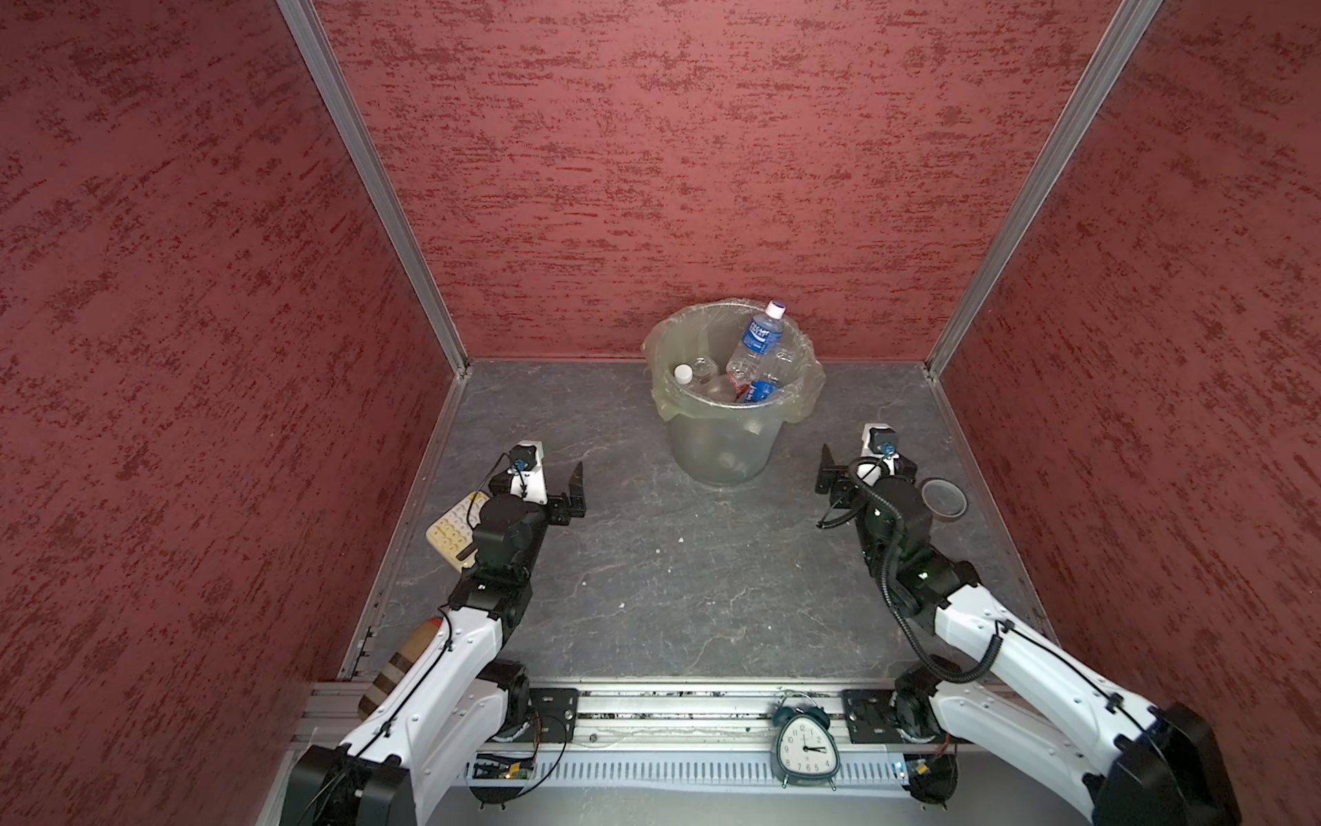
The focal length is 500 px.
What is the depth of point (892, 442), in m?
0.661
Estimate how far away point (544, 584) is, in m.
0.896
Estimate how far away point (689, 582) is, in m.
0.895
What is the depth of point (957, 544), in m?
0.944
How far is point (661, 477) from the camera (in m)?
1.035
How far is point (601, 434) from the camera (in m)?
1.102
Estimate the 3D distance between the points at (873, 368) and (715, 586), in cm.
68.2
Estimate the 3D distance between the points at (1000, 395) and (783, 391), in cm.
54.6
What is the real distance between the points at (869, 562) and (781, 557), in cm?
28.9
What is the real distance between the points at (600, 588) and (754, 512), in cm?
32.8
